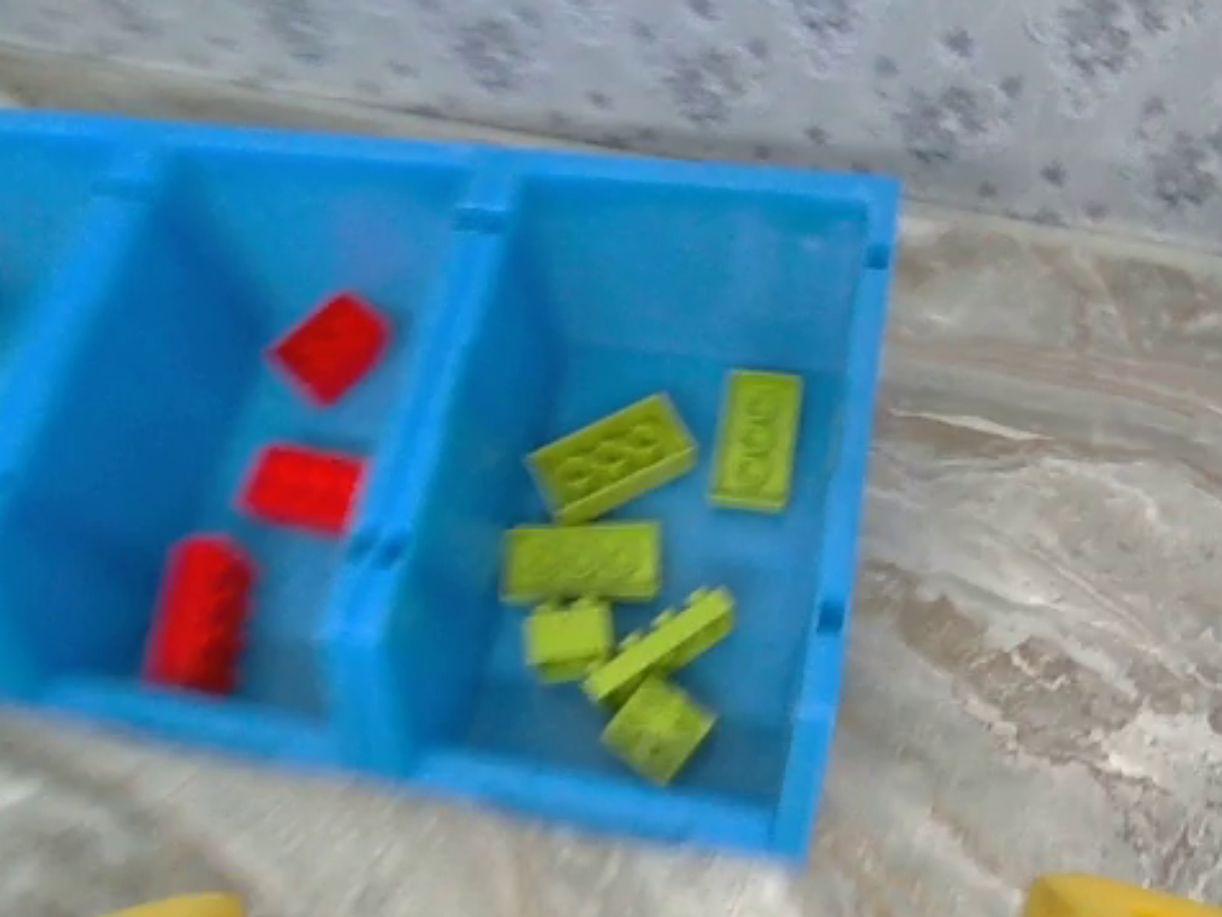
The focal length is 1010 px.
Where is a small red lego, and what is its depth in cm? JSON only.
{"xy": [337, 345], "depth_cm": 47.0}
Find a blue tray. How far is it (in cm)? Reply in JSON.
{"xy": [44, 299], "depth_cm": 38.4}
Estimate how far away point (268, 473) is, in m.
0.445
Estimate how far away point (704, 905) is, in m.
0.379
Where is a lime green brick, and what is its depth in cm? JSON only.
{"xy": [637, 448], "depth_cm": 44.0}
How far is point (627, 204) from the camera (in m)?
0.386
